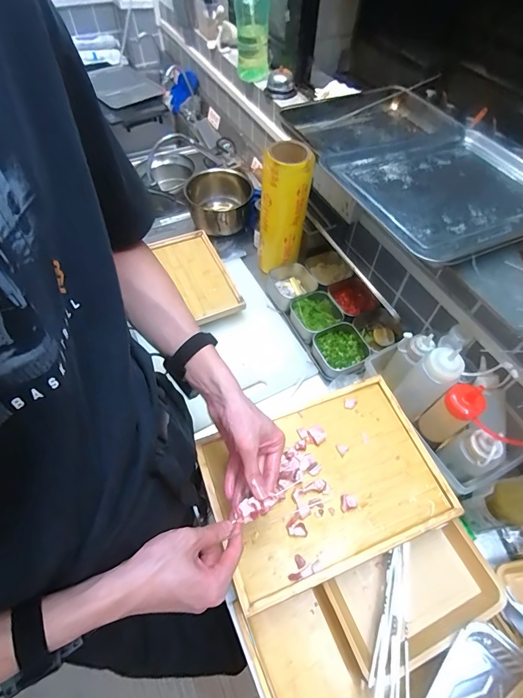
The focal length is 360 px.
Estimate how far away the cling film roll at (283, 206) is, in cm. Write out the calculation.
Opposite edges: (290, 140), (274, 269)
True size: about 30.4 cm
Size in pixels = sqrt((290 - 274)^2 + (269 - 140)^2) = 130 px
Depth = focal length * true size / size in pixels = 360 * 30.4 / 130 = 84.2 cm
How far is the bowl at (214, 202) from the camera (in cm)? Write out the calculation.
Opposite edges: (183, 192), (253, 192)
True size: about 19.6 cm
Size in pixels = 253 - 183 = 70 px
Depth = focal length * true size / size in pixels = 360 * 19.6 / 70 = 100.8 cm
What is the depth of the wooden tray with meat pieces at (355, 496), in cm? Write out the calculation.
Opposite edges: (236, 593), (453, 492)
True size: about 38.6 cm
Size in pixels = sqrt((453 - 236)^2 + (593 - 492)^2) = 239 px
Depth = focal length * true size / size in pixels = 360 * 38.6 / 239 = 58.1 cm
